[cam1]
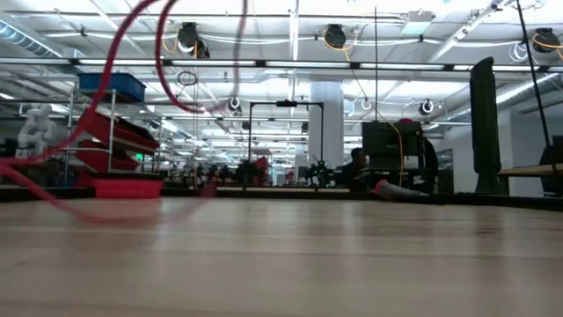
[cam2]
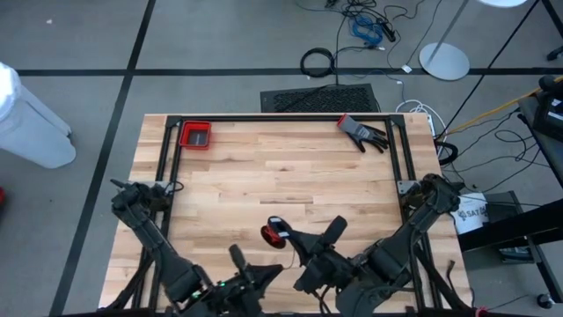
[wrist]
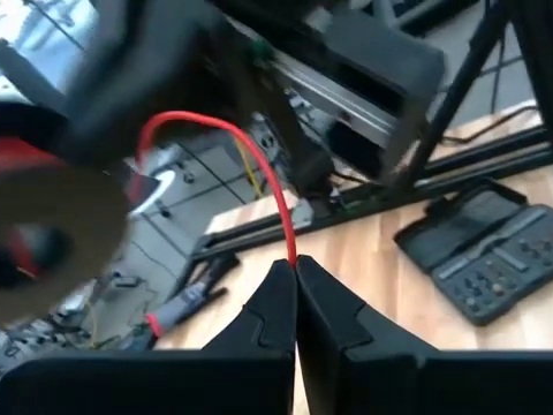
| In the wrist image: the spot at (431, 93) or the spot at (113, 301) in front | spot at (431, 93) |
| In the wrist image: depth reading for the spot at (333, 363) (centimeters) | 6.7 |
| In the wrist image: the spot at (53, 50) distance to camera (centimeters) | 364.4 |
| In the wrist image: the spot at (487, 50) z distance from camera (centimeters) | 44.9 |
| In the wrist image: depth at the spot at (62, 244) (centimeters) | 11.3 |
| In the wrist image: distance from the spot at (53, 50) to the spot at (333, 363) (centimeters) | 452.3 |
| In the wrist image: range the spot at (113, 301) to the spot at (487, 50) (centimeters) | 314.2 |
